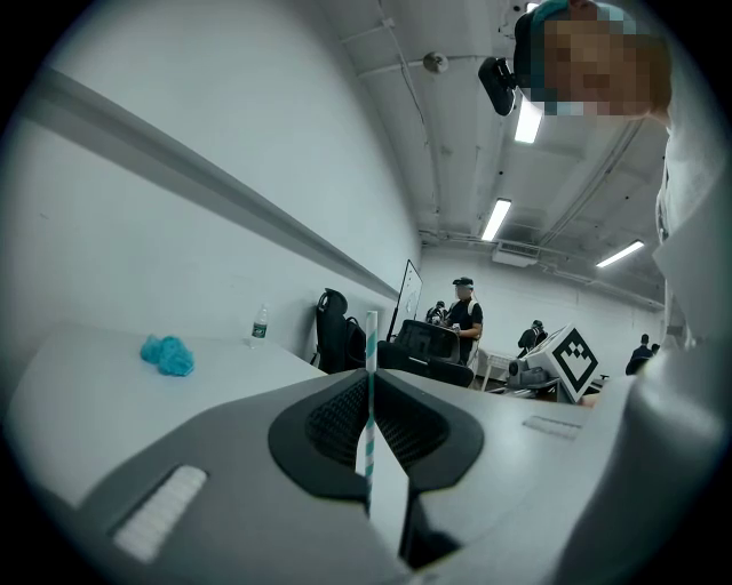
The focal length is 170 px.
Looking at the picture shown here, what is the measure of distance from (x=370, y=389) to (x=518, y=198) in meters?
3.75

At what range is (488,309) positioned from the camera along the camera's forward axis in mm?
3745

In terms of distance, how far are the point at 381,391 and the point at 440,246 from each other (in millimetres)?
4940

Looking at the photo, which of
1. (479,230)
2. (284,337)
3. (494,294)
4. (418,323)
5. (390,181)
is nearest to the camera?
(418,323)

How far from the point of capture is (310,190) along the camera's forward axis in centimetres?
99.6

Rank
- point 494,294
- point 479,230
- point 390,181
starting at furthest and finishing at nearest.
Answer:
point 494,294 → point 479,230 → point 390,181

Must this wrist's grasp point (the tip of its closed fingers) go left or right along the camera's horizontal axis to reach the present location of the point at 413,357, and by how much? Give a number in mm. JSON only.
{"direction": "right", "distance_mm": 210}

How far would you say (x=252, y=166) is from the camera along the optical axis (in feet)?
2.06

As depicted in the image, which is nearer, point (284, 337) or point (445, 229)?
point (284, 337)

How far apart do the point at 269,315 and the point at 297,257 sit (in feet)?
1.52

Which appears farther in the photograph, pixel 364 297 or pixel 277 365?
pixel 364 297

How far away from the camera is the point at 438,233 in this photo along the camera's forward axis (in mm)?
3716

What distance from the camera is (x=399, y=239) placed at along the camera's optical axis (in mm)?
2754

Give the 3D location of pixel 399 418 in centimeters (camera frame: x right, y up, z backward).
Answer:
(1.7, -6.9, -7.9)

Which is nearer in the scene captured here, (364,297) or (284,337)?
(284,337)

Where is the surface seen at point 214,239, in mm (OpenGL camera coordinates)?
(-758, 251, -669)

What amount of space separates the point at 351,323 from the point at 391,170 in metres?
2.05

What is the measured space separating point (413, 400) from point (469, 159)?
117.33 inches

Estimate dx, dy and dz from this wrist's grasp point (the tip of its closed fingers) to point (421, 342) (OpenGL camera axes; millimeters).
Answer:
(247, -197, -676)

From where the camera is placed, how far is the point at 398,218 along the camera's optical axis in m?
2.55

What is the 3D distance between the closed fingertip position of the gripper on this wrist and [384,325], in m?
3.28

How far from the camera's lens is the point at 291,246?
113.3 cm

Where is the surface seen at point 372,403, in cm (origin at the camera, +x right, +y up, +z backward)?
(0.3, -7.3, -9.9)

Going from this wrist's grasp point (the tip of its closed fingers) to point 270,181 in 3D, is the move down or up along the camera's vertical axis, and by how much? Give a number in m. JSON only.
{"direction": "up", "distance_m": 0.620}

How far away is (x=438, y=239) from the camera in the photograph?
4081 mm

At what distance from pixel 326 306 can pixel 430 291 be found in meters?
3.63

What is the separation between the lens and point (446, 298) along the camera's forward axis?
417.1 cm
